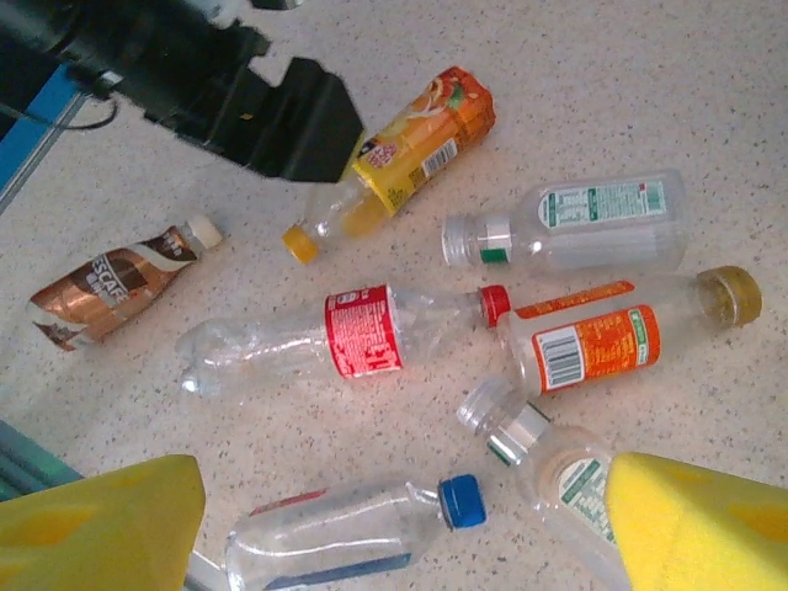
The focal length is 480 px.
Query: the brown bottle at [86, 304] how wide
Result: Around 56mm, I'd say.
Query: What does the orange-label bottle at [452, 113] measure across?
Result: Something like 55mm.
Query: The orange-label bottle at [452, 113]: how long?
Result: Around 120mm, longest side.
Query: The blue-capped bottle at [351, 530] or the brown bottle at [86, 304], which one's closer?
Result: The blue-capped bottle is closest.
